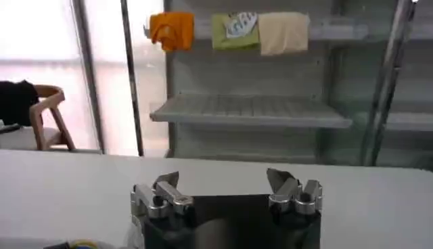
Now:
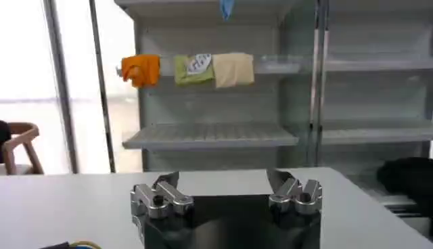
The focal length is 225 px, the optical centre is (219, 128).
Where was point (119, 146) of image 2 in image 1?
[146, 117]
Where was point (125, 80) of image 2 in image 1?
[154, 42]
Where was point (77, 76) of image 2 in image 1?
[101, 38]
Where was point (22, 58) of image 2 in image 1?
[45, 16]
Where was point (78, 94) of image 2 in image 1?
[103, 56]
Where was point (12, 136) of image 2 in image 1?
[39, 99]
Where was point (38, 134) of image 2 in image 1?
[63, 98]
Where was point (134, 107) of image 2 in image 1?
[162, 73]
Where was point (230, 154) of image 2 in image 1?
[264, 132]
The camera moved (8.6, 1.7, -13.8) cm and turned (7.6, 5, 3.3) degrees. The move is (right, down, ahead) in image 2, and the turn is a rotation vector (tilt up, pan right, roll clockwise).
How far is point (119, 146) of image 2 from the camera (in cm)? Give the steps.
Same point in image 1: (146, 117)
Lens distortion: small
With the camera's turn undone = (146, 117) rotated by (-7.6, -5, -3.3) degrees = (124, 152)
Shift in y = 152 - 146 = 6 px, too small to triangulate
Depth by eye ≈ 130.5 cm
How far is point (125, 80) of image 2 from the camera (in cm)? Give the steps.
Same point in image 1: (154, 42)
Lens distortion: small
With the camera's turn undone = (154, 42) rotated by (-7.6, -5, -3.3) degrees = (131, 77)
Shift in x = 131 - 125 = 6 px, too small to triangulate
Depth by eye ≈ 109.8 cm
